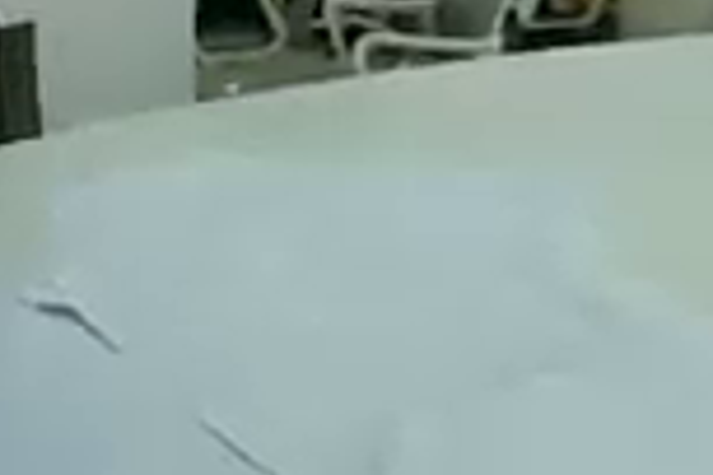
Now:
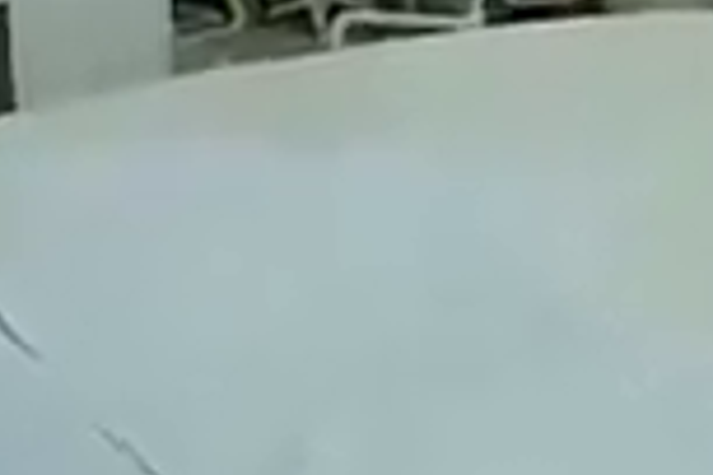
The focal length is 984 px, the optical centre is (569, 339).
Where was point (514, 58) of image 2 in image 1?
[546, 80]
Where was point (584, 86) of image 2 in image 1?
[612, 109]
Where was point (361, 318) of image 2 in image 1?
[422, 321]
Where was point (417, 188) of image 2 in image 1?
[463, 205]
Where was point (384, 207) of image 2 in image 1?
[434, 221]
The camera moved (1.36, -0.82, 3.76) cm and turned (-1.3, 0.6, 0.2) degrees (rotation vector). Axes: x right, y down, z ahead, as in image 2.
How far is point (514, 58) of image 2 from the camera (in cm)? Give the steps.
In image 1: (546, 80)
Lens distortion: too large to triangulate
Estimated depth ≈ 79.3 cm
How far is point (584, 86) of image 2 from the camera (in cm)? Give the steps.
In image 1: (612, 109)
Lens distortion: small
Without the rotation = (612, 109) rotated by (1.3, -0.6, -0.2) degrees = (601, 85)
Disparity in x = 601 - 584 = 17 px
Pixels from centre = 601 - 569 = 32 px
Depth = (focal length · move right - pixels from centre · move ahead) / disparity = (984 · 1.36 - 32 · 3.76) / 17 = (1338.24 - 120.32) / 17 = 1217.92 / 17 = 71.6 cm
